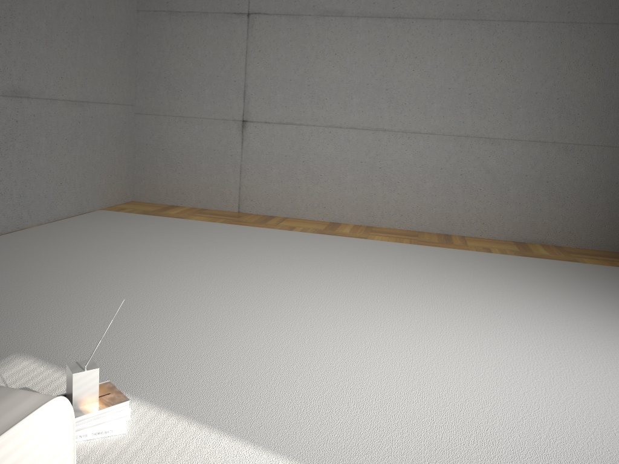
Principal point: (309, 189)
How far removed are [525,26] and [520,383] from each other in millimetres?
4165

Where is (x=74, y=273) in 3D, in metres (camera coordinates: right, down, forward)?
(-1.62, 0.58, 3.68)

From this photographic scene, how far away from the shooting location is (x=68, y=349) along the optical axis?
100 inches

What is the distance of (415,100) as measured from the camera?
583 cm

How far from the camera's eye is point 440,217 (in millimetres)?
5922

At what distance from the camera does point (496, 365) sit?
2688mm

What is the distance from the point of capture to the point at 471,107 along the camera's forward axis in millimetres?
5722

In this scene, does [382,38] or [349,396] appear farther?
[382,38]

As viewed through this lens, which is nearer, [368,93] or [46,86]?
[46,86]

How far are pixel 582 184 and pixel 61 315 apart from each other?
5.03 metres

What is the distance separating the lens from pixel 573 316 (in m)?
3.50

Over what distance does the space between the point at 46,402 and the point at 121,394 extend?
907 millimetres

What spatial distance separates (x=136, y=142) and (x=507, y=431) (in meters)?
5.56

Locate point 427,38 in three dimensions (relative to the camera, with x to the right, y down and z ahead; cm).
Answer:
(127, -161, 574)

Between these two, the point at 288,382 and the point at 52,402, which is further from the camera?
the point at 288,382

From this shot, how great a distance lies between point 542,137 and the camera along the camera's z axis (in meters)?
5.61

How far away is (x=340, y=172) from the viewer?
240 inches

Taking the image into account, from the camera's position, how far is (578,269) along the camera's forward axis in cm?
474

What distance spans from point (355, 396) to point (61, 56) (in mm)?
4426

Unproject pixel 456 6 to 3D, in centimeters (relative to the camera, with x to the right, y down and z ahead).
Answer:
(155, -192, 564)

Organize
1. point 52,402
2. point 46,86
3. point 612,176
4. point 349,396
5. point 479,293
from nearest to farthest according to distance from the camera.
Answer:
point 52,402 → point 349,396 → point 479,293 → point 46,86 → point 612,176

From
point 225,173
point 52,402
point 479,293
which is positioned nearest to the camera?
point 52,402

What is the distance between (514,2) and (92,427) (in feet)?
17.7
